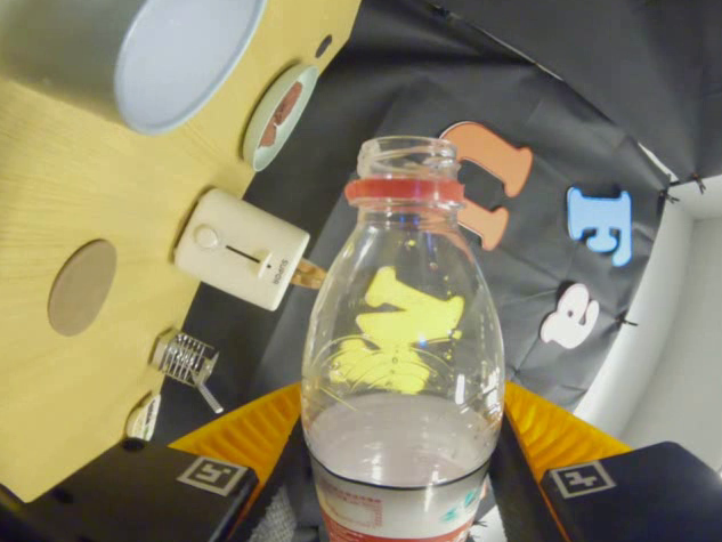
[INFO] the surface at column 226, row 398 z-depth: 0.831 meters
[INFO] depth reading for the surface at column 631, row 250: 1.150 meters
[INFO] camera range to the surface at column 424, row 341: 0.092 meters
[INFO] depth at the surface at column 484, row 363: 0.094 meters
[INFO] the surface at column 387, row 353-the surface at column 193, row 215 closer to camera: The surface at column 387, row 353
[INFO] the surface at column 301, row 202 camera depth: 0.814 meters
